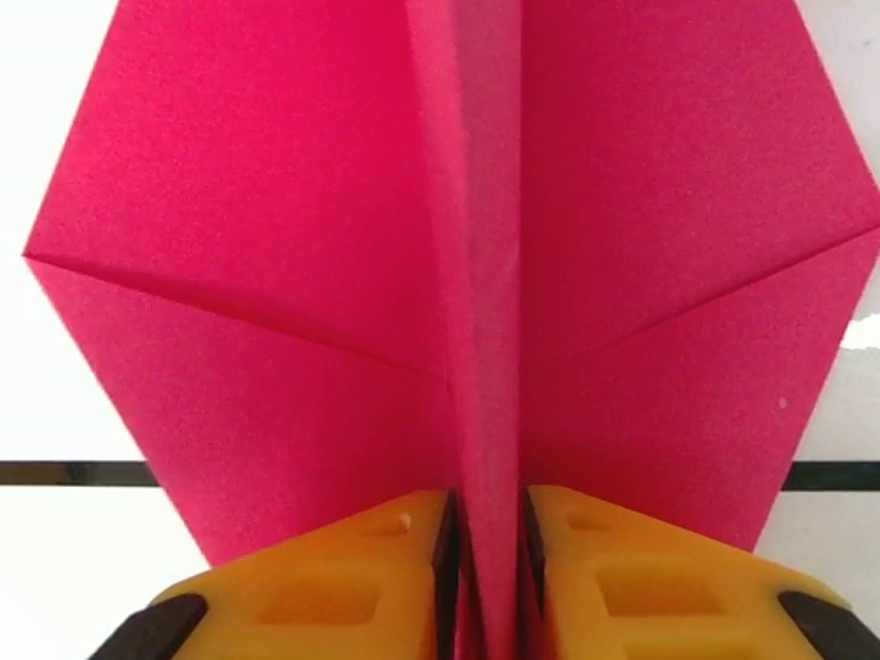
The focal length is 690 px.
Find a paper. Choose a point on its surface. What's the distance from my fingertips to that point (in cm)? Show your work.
Where the fingertips would meet: at (488, 523), depth ≈ 9.3 cm
Paper: at (562, 279), depth ≈ 8.8 cm
Forward = object depth − fingertip depth = 8.8 − 9.3 = -0.5 cm
Right of the fingertips ≈ 0.9 cm
Down from the fingertips ≈ -3.3 cm
Distance = √(forward² + right² + down²) = √((-0.5)² + 0.9² + (-3.3)²) = 3.5 cm
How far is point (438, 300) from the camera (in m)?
0.089
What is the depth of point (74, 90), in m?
0.102
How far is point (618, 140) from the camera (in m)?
0.085
